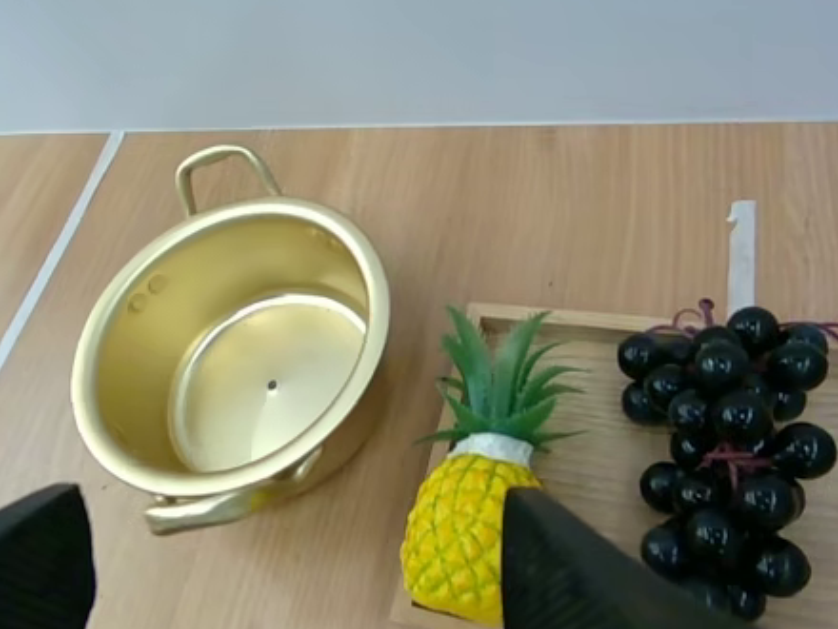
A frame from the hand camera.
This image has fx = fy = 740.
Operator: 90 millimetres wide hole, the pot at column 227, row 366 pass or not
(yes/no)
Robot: no
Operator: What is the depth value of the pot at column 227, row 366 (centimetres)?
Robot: Depth: 43.0 centimetres.
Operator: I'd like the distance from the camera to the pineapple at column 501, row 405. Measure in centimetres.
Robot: Roughly 31.3 centimetres from the viewpoint.
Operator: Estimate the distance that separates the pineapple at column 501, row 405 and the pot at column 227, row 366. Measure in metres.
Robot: Around 0.183 metres.
